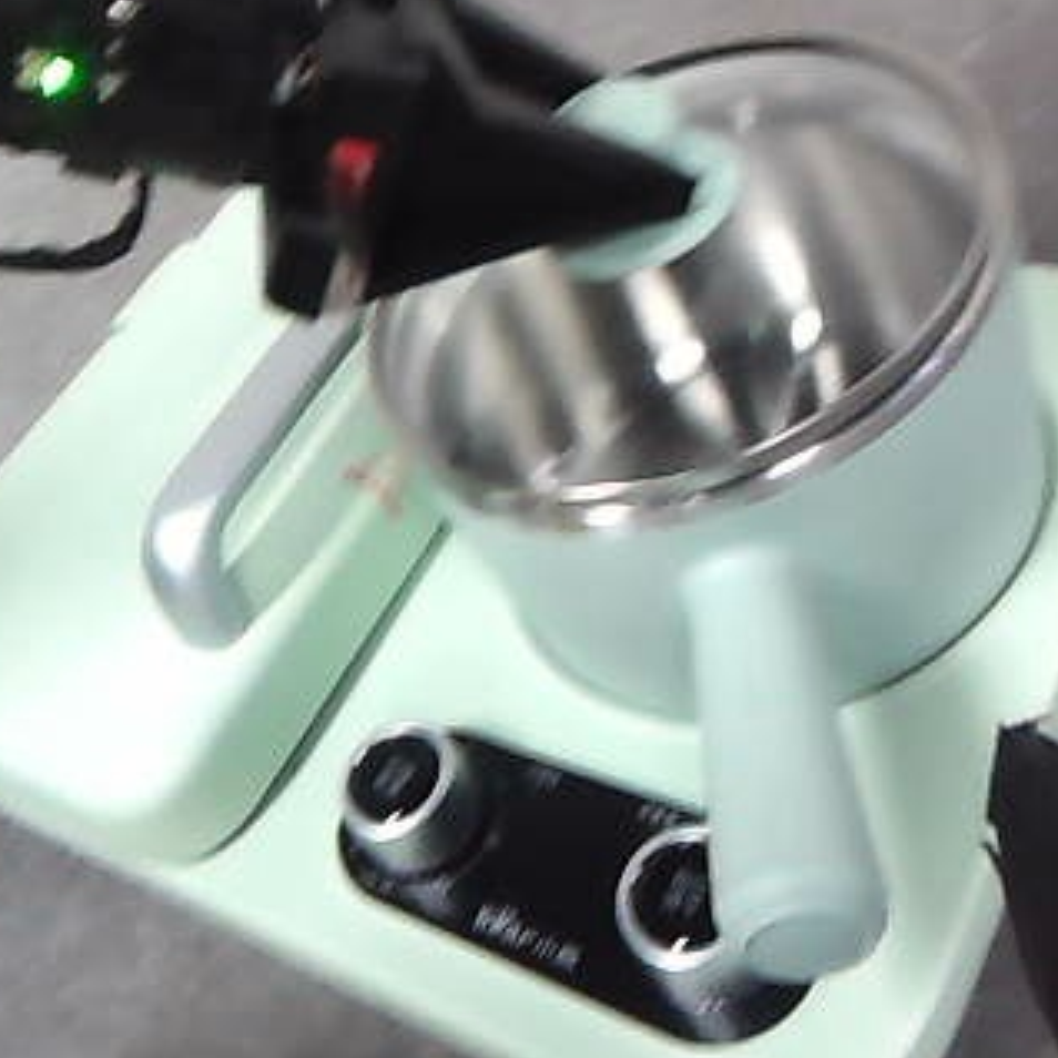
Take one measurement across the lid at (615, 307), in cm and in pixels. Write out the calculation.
Real span ≈ 15.5 cm
Edge pixels: (377, 387), (1005, 177)
Span in the image = √((1005 − 377)² + (387 − 177)²) = 662 px
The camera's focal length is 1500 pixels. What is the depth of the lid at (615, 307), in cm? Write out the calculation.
Depth = focal length × real span ÷ span in the image = 1500 × 15.5 ÷ 662 = 35.1 cm
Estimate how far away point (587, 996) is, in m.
0.342
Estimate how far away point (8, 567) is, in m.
0.481
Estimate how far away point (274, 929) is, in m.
0.392
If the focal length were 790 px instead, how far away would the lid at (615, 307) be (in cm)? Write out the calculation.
Depth = focal length × real span ÷ span in the image = 790 × 15.5 ÷ 662 = 18.5 cm
